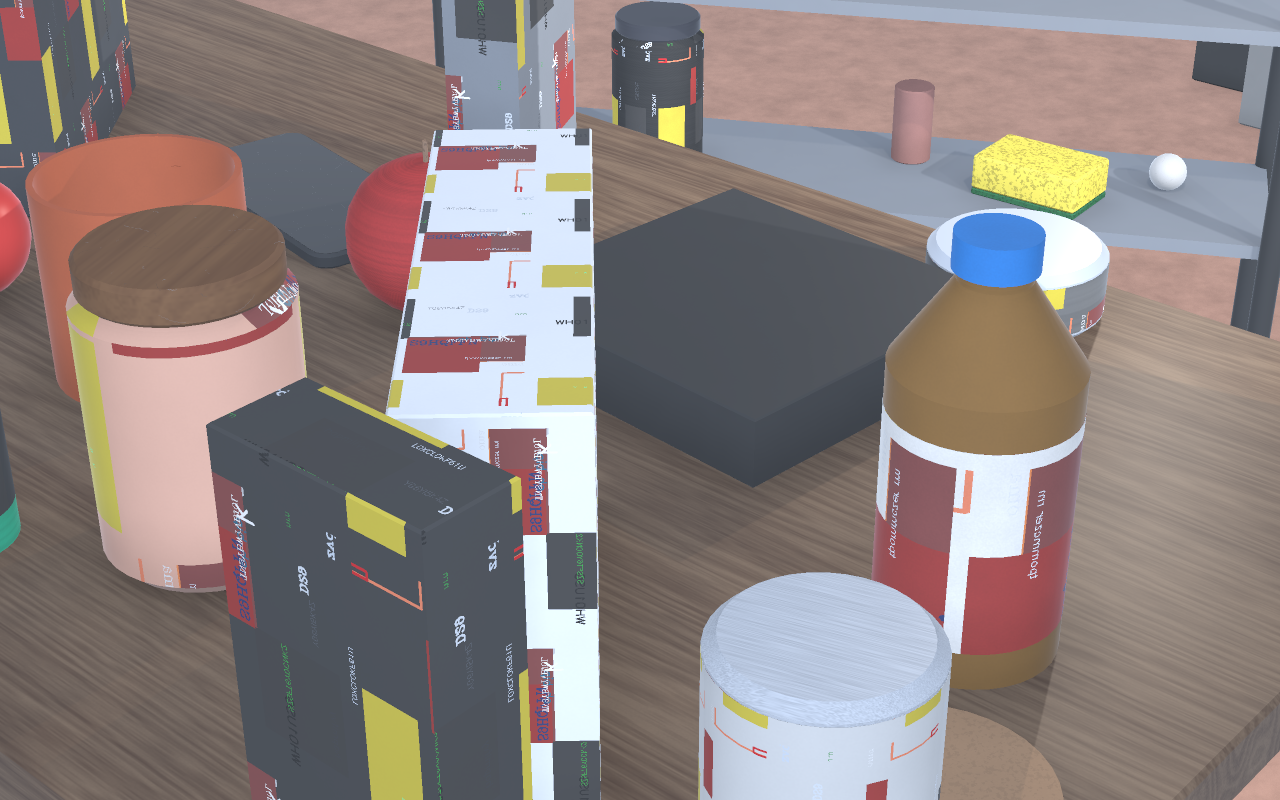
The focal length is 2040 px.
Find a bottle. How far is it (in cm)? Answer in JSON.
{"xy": [984, 456], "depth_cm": 66.9}
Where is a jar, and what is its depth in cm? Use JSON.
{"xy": [173, 368], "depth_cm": 71.6}
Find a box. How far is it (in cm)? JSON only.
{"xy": [749, 331], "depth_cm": 88.5}
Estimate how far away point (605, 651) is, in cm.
73.6
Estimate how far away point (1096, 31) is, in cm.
176.2
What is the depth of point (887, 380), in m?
0.689
